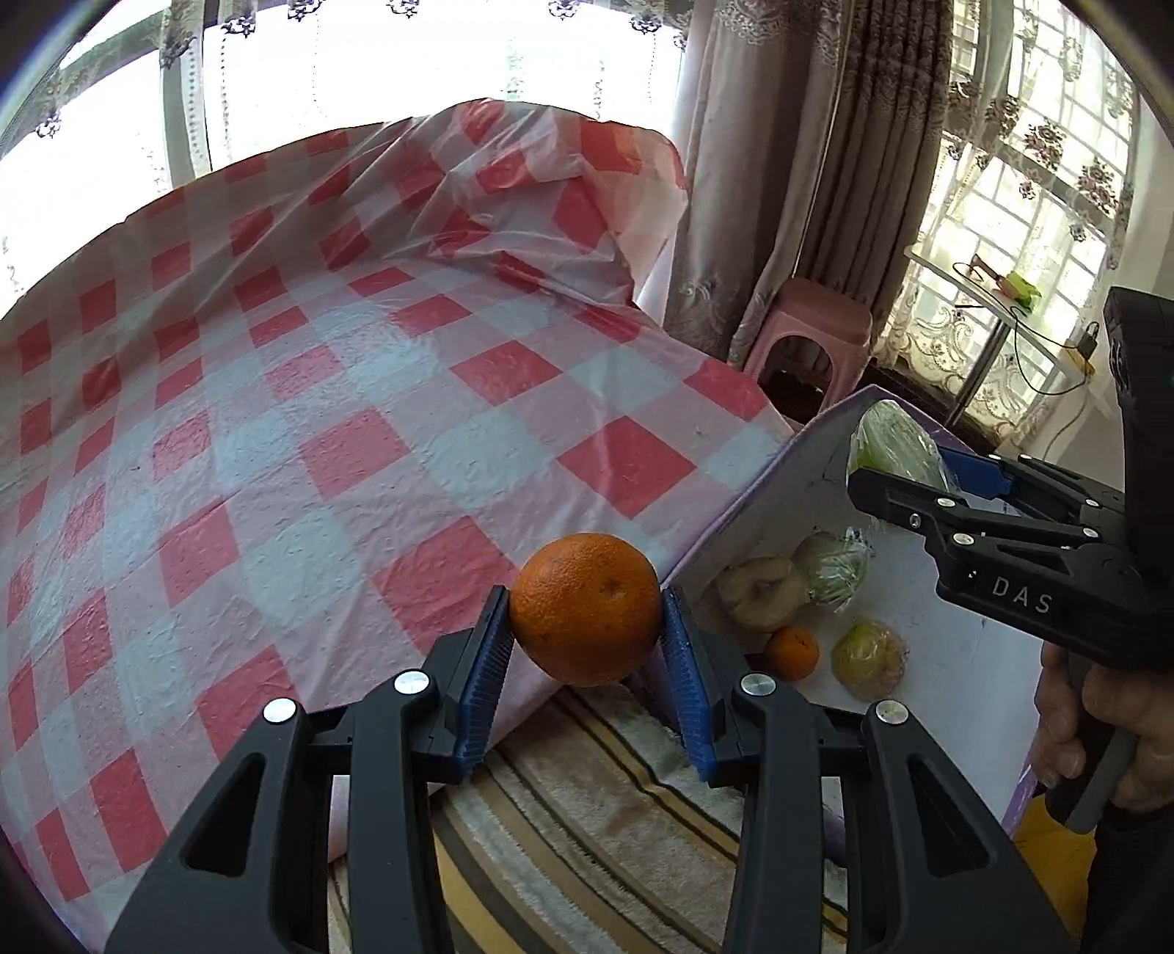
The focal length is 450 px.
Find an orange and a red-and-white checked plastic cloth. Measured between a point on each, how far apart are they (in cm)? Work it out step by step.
Orange: pixel (585, 601), depth ≈ 10.4 cm
Red-and-white checked plastic cloth: pixel (303, 405), depth ≈ 25.6 cm
Difference in the image plane ≈ 20.7 cm
Depth difference = 25.6 − 10.4 = 15.2 cm
Total distance = √(difference in the image plane² + depth difference²) = √(20.7² + 15.2²) = 25.7 cm
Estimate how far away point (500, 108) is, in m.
0.299
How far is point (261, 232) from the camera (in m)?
0.358
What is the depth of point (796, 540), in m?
0.351
